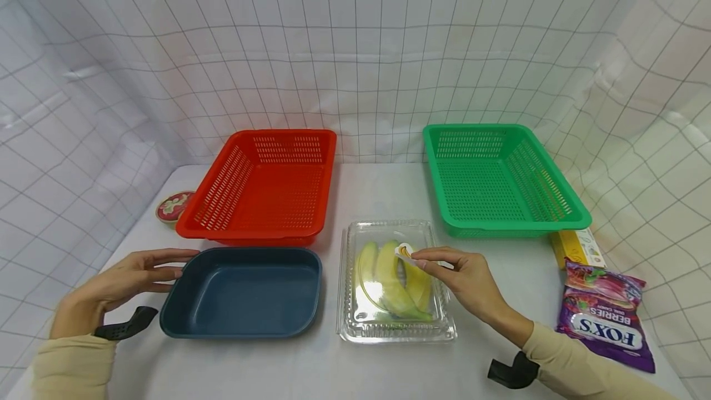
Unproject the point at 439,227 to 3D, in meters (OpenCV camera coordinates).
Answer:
(0.163, 0.066, 0.595)

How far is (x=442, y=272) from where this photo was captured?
1.207 ft

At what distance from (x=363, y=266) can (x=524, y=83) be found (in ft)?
1.81

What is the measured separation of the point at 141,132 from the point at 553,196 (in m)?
0.93

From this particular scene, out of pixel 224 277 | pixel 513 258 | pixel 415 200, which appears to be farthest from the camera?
pixel 415 200

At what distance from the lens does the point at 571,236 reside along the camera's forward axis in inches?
20.88

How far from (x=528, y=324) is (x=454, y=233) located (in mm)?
257

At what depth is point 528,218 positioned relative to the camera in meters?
0.60

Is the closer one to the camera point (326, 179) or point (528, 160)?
point (326, 179)

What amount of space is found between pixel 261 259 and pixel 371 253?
0.20 metres

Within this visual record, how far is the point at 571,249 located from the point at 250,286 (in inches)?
23.77

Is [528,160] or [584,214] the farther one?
[528,160]

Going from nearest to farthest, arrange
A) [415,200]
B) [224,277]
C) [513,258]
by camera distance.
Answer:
[224,277]
[513,258]
[415,200]

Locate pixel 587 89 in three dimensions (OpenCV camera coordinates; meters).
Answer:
(0.437, -0.243, 0.525)

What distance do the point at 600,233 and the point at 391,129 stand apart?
51.4 cm

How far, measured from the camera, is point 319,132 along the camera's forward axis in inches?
26.14

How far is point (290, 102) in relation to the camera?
2.005ft

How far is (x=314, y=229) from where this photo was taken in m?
0.47

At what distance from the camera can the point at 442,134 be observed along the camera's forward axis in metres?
0.69

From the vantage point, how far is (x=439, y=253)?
1.256ft

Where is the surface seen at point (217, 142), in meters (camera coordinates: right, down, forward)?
(-0.387, -0.166, 0.688)

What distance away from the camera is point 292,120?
0.65 metres
